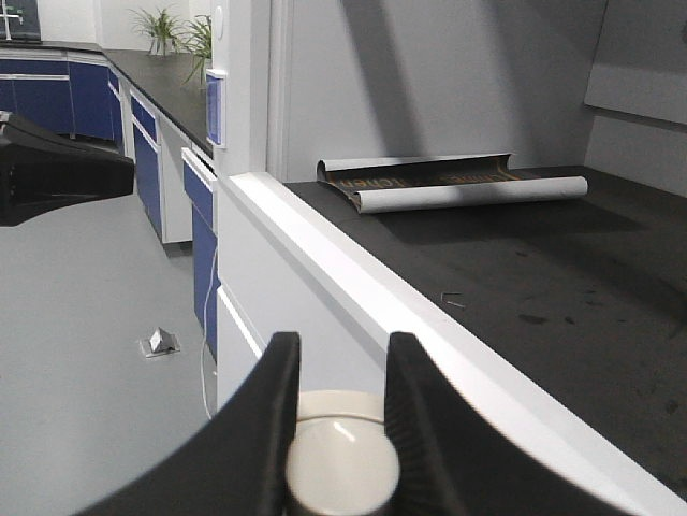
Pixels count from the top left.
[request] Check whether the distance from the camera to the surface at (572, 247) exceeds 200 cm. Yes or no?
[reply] No
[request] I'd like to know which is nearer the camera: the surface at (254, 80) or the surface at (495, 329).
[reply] The surface at (495, 329)
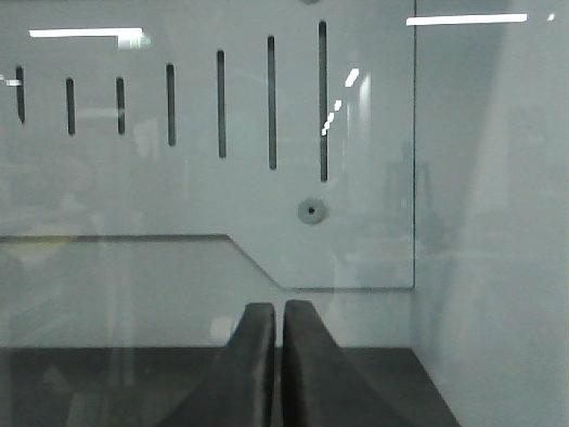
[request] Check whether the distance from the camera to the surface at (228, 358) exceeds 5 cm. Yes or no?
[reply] Yes
